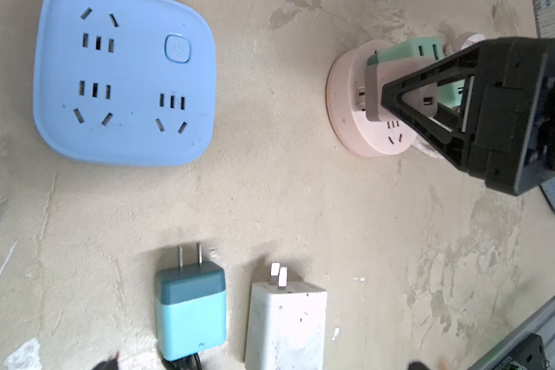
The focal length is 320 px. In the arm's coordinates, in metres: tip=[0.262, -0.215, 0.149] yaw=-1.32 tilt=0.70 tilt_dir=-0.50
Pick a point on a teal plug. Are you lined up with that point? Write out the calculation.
Teal plug: at (190, 308)
Where the gripper would land if lowered vertically: (166, 242)
Error right in the image ~ 0.009 m
Error up in the image ~ -0.035 m
Image right, in the arm's axes = (cos(yaw), sin(yaw)) = (cos(-1.32), sin(-1.32)) = (0.248, -0.969)
Image up, in the arm's axes = (-sin(yaw), cos(yaw)) = (0.969, 0.248)
Move = error right * image right + error up * image up = 0.009 * (0.248, -0.969) + (-0.035) * (0.969, 0.248) = (-0.032, -0.017) m
Target = tip + move = (0.262, -0.215) + (-0.032, -0.017) = (0.230, -0.232) m
Length of the move = sqrt((-0.032)**2 + (-0.017)**2) = 0.036 m
Lined up (within 0.02 m)? 0.036 >= 0.02, so no
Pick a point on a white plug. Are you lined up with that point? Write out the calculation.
White plug: at (287, 331)
Where the gripper would land if lowered vertically: (166, 242)
Error right in the image ~ 0.077 m
Error up in the image ~ -0.063 m
Image right, in the arm's axes = (cos(yaw), sin(yaw)) = (cos(-1.32), sin(-1.32)) = (0.248, -0.969)
Image up, in the arm's axes = (-sin(yaw), cos(yaw)) = (0.969, 0.248)
Move = error right * image right + error up * image up = 0.077 * (0.248, -0.969) + (-0.063) * (0.969, 0.248) = (-0.042, -0.090) m
Target = tip + move = (0.262, -0.215) + (-0.042, -0.090) = (0.220, -0.305) m
Length of the move = sqrt((-0.042)**2 + (-0.090)**2) = 0.099 m
Lined up (within 0.02 m)? 0.099 >= 0.02, so no
